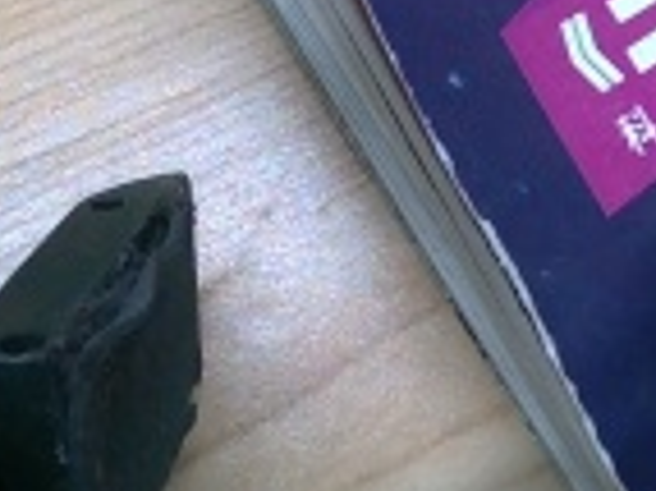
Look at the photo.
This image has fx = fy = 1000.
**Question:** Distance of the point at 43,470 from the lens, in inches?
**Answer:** Roughly 2.6 in.

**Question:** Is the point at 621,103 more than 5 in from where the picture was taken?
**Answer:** No.

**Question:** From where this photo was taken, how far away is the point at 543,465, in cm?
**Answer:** Roughly 10.5 cm.

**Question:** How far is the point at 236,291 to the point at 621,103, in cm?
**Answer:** Roughly 4.5 cm.

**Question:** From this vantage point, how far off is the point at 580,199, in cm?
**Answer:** Roughly 9.3 cm.

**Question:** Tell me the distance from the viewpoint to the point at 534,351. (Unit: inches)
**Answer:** Roughly 3.7 in.

